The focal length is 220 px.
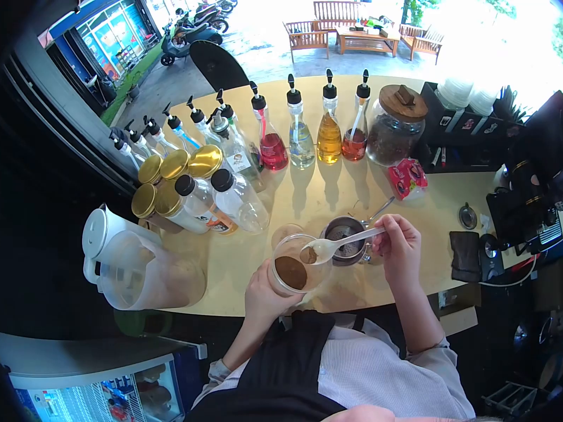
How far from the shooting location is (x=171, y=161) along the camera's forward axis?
500 millimetres

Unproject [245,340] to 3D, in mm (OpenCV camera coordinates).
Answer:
(-79, 260, 378)

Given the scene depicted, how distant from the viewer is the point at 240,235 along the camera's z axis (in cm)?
57.2

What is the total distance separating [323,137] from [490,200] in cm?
60.0

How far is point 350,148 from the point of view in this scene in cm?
54.9

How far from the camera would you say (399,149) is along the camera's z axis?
50.1cm

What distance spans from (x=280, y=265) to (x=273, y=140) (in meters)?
0.308

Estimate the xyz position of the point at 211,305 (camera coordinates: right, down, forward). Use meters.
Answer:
(-0.189, 0.247, 0.511)

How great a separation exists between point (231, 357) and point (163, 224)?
17.48 inches

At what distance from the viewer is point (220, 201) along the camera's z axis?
0.449m

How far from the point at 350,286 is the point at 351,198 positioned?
0.229m

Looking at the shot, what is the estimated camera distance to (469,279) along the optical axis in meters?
0.412

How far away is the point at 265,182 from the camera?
0.619m

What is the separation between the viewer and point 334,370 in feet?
0.744

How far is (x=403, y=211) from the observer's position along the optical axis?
0.519 metres

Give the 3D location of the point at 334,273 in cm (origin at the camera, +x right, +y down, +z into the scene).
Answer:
(12.6, 15.1, 49.8)

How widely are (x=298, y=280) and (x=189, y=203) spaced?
0.303 meters
